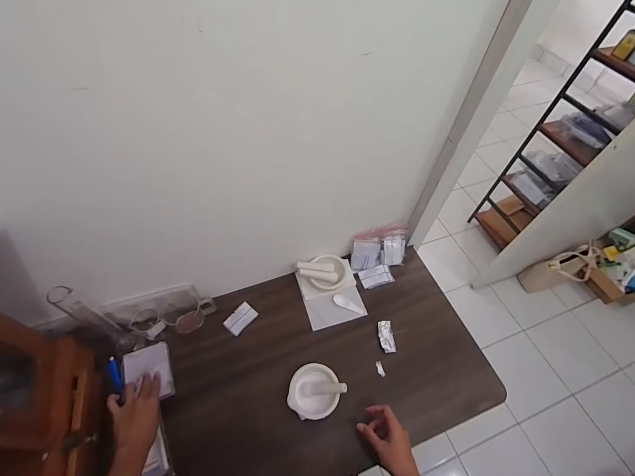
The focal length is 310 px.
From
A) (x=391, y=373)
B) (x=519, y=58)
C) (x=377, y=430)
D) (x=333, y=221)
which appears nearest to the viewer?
(x=519, y=58)

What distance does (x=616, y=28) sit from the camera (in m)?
1.05

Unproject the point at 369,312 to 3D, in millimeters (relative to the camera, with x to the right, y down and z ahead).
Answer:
(130, 188, 782)

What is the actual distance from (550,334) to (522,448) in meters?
0.62

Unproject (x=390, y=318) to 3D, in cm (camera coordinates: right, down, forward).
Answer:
(18.0, 19.9, 77.6)

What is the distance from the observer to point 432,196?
2.397ft

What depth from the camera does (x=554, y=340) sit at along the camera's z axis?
165.9 centimetres

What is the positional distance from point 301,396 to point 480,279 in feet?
4.63

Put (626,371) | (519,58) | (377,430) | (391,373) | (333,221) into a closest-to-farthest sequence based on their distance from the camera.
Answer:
(519,58) → (377,430) → (391,373) → (333,221) → (626,371)

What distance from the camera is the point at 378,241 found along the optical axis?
836 mm

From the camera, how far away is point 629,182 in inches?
48.94

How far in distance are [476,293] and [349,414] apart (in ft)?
4.41

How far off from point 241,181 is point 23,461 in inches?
22.37

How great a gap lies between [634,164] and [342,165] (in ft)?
3.73

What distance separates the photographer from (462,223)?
2.10 m

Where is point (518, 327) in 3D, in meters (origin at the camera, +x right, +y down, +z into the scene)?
(1.041, 0.465, 1.620)

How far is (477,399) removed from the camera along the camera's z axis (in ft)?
2.19

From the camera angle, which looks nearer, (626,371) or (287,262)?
(287,262)

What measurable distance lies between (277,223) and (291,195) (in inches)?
3.11

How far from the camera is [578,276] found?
1693 millimetres

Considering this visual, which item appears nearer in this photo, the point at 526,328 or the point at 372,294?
the point at 372,294

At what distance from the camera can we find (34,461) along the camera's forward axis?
461 millimetres

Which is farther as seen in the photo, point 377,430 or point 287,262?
point 287,262
